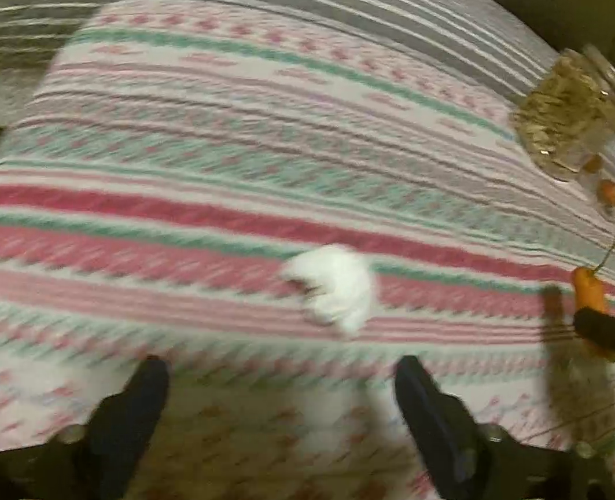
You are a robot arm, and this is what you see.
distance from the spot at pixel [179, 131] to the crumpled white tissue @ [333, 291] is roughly 12.3 cm
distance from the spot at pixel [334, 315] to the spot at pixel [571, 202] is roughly 34.4 cm
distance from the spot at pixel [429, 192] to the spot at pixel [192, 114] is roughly 15.8 cm
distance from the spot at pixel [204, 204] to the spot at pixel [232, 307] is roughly 5.3 cm
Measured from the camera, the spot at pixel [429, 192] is 22.7 cm away.
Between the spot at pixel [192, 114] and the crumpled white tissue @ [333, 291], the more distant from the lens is the spot at pixel [192, 114].
